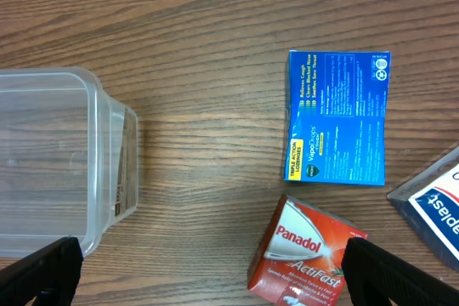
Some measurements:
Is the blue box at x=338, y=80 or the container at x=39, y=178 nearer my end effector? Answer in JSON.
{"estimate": "blue box"}

